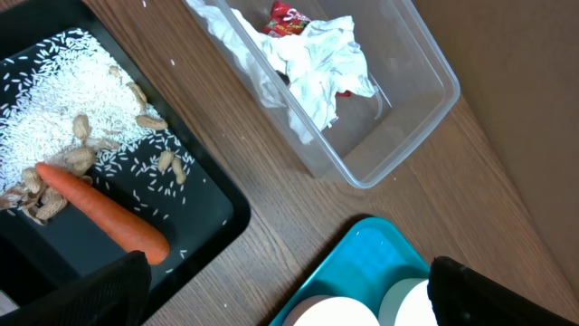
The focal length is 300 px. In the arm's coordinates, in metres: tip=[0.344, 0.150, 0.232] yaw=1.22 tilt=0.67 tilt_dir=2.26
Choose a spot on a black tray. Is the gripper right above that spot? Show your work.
Black tray: at (67, 248)
Spot straight below the gripper: (206, 218)
Offset right in the image ≈ -0.124 m
Offset up in the image ≈ -0.026 m
Image right, in the arm's axes = (cos(yaw), sin(yaw)) = (cos(1.22), sin(1.22)) = (0.344, 0.939)
Image up, in the arm's axes = (-sin(yaw), cos(yaw)) = (-0.939, 0.344)
Move = offset right × image right + offset up × image up = -0.124 × (0.344, 0.939) + (-0.026) × (-0.939, 0.344) = (-0.018, -0.125) m
New position = tip + move = (0.344, 0.150) + (-0.018, -0.125) = (0.326, 0.025) m
Distance to move = √((-0.018)² + (-0.125)²) = 0.126 m
Lined up (within 0.02 m)? 0.126 ≥ 0.02, so no
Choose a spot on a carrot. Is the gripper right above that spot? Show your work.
Carrot: at (131, 232)
Spot straight below the gripper: (206, 218)
Offset right in the image ≈ -0.068 m
Offset up in the image ≈ -0.010 m
Image right, in the arm's axes = (cos(yaw), sin(yaw)) = (cos(1.22), sin(1.22)) = (0.344, 0.939)
Image up, in the arm's axes = (-sin(yaw), cos(yaw)) = (-0.939, 0.344)
Move = offset right × image right + offset up × image up = -0.068 × (0.344, 0.939) + (-0.010) × (-0.939, 0.344) = (-0.014, -0.067) m
New position = tip + move = (0.344, 0.150) + (-0.014, -0.067) = (0.330, 0.083) m
Distance to move = √((-0.014)² + (-0.067)²) = 0.068 m
Lined up (within 0.02 m)? 0.068 ≥ 0.02, so no
